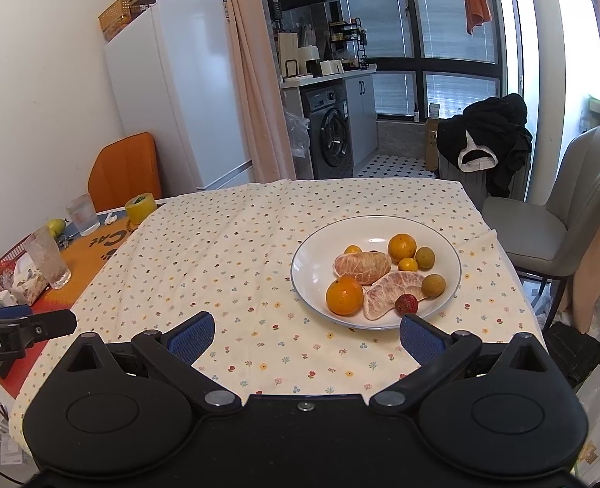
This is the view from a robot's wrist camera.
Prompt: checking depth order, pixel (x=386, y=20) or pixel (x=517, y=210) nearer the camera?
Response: pixel (x=517, y=210)

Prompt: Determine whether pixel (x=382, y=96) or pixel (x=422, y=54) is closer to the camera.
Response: pixel (x=422, y=54)

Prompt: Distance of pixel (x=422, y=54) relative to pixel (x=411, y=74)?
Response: 0.8 ft

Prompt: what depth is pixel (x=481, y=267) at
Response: 1.1 ft

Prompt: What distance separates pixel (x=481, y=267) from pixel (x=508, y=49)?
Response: 7.8 ft

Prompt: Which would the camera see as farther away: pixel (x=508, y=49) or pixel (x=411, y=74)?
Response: pixel (x=411, y=74)

